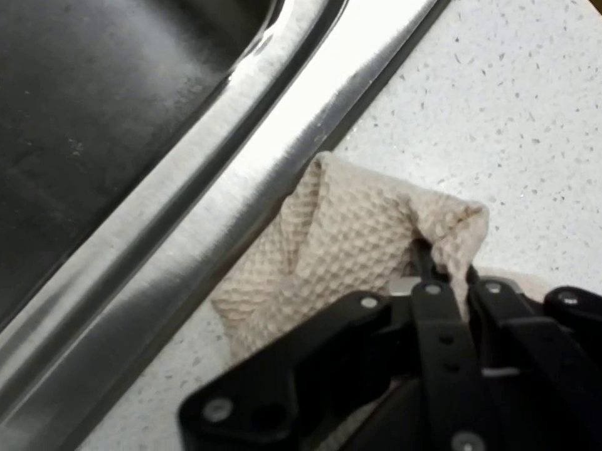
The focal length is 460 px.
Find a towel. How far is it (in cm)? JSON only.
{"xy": [350, 231], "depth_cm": 17.2}
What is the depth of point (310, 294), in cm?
16.9
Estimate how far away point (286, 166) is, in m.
0.194
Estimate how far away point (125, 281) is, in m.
0.181
